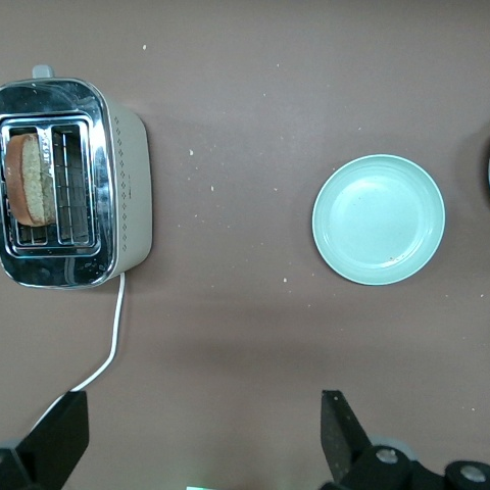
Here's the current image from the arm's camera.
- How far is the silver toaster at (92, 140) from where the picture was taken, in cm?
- 45.2cm from the camera.
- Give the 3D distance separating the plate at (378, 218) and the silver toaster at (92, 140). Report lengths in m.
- About 0.424m.
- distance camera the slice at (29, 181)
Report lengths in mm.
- Looks like 429mm.
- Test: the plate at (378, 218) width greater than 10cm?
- Yes
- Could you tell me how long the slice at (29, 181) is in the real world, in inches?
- 3.9in end to end.
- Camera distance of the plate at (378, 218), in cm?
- It's about 61.0cm away.
